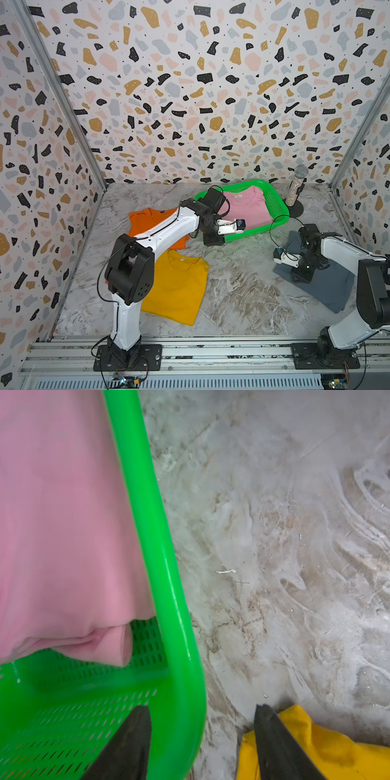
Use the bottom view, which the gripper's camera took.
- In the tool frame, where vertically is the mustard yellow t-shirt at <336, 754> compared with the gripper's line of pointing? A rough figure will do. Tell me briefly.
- Around 3 inches down, I think.
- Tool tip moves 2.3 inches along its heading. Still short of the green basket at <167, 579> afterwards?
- no
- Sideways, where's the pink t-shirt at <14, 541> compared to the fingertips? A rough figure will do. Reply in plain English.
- 6 inches to the left to line up with the pink t-shirt at <14, 541>.
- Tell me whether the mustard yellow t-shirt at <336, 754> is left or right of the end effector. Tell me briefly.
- Right, that's it.
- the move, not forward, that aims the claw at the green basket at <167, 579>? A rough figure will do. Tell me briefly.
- Just 1 inch to the left and 2 inches up.
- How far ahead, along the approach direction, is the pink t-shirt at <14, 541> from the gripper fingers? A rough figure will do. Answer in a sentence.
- It's 5 inches.
